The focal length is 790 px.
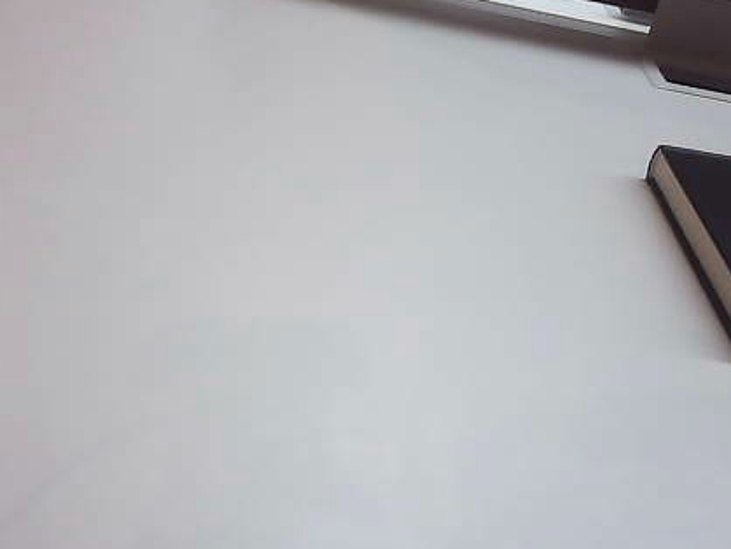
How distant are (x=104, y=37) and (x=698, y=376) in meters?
0.430

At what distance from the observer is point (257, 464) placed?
26.8 cm

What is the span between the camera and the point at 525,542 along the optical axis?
26.0 centimetres

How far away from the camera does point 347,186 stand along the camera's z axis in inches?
17.28

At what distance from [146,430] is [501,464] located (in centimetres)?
12.7

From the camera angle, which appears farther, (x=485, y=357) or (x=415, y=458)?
(x=485, y=357)

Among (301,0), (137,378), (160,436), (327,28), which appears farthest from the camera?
(301,0)

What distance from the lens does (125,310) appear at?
323 millimetres

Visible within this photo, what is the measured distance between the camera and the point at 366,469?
274mm

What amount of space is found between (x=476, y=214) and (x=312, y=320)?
0.463 ft

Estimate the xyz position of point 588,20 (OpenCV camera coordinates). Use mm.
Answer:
(218, -248, 789)

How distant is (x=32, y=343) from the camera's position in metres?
0.298

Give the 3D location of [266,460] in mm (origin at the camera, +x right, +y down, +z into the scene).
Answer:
(-34, 64, 270)

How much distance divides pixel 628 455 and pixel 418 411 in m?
0.083

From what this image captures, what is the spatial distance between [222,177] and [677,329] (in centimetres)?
24.2

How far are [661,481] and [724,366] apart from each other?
0.092 metres

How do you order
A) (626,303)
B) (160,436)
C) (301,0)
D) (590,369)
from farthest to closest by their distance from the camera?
1. (301,0)
2. (626,303)
3. (590,369)
4. (160,436)

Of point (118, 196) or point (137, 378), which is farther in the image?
point (118, 196)

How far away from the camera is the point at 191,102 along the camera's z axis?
0.489 metres

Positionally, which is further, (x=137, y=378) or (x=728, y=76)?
(x=728, y=76)

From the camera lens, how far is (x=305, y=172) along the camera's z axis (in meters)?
0.442

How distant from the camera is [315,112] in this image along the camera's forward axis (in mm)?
507

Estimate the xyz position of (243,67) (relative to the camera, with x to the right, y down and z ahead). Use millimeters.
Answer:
(-82, -139, 545)
